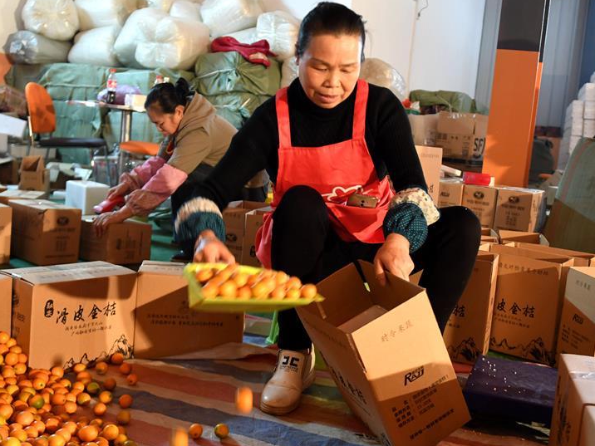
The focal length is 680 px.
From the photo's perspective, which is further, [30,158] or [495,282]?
[30,158]

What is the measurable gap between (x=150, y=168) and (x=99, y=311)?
4.94 ft

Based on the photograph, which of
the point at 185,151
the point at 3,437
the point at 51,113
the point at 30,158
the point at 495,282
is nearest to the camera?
the point at 3,437

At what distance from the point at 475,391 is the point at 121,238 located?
2066 mm

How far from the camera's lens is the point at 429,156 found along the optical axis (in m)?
2.94

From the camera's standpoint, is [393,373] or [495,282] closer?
[393,373]

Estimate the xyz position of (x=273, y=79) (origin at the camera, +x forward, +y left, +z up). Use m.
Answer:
(5.67, 0.20, 1.20)

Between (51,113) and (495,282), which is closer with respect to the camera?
(495,282)

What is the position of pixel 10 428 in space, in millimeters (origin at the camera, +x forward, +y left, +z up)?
(1431, 619, -444)

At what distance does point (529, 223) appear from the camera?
313 cm

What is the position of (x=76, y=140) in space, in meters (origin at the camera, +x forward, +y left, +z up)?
(5.70, 1.88, 0.70)

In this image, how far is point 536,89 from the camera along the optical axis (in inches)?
174

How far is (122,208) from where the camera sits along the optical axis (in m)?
3.23

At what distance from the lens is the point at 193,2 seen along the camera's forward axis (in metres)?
7.15

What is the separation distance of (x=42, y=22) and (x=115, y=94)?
278 centimetres

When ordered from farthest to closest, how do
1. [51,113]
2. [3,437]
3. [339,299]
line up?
[51,113]
[339,299]
[3,437]

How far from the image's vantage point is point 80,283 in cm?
185

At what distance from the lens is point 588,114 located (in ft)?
22.4

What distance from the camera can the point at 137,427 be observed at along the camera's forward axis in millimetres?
1566

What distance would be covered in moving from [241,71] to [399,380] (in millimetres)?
4530

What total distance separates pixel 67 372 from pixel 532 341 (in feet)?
4.94

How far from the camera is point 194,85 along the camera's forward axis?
6.07m

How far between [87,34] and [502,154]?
15.3 ft
